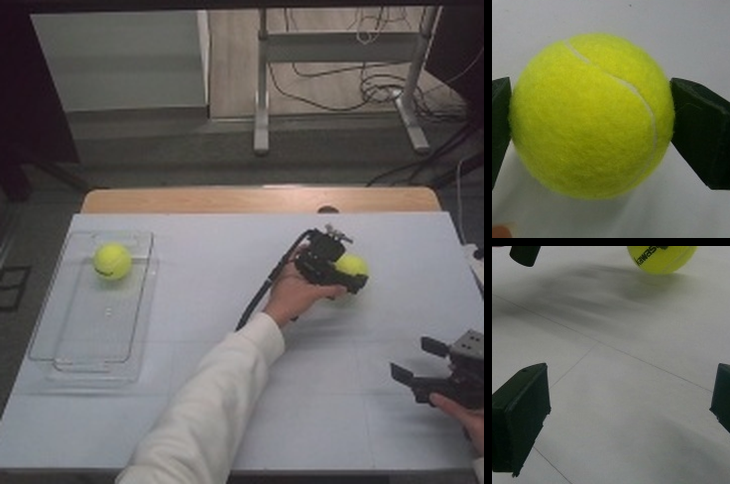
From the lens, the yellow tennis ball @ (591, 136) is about 3 inches away.
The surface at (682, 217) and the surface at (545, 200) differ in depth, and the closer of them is the surface at (545, 200).
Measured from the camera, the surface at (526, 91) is 3 inches away.
